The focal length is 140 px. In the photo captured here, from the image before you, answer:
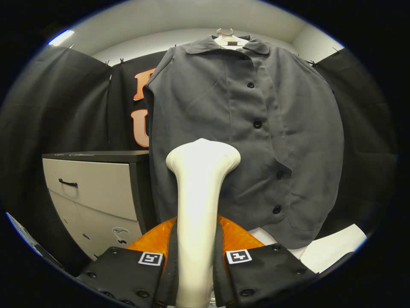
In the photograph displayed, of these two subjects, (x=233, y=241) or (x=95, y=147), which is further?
(x=95, y=147)

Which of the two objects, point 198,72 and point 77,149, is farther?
point 77,149

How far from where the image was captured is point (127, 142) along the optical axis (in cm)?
98.7

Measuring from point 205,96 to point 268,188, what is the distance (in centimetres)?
22.9

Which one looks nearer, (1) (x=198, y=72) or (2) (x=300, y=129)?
(2) (x=300, y=129)

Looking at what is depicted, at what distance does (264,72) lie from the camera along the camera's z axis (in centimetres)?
24.2

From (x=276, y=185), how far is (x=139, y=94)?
1.112 m

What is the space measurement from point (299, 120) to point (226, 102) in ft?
0.506

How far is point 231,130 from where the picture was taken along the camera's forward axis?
246 mm

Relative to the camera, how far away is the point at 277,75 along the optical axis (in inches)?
9.51

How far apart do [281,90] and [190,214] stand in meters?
0.306

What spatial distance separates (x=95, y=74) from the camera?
0.702 meters

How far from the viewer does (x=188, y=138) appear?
252 mm

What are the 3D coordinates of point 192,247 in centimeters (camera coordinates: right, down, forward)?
(-0.8, 8.2, 8.4)

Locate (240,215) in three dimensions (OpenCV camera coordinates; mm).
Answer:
(67, 127, 227)

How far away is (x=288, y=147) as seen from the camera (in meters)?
0.231

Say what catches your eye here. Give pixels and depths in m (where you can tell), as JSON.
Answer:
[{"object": "hanging grey shirt", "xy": [254, 141], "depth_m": 0.237}, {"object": "garment steamer", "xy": [199, 192]}]

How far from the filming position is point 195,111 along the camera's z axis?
25.5 cm
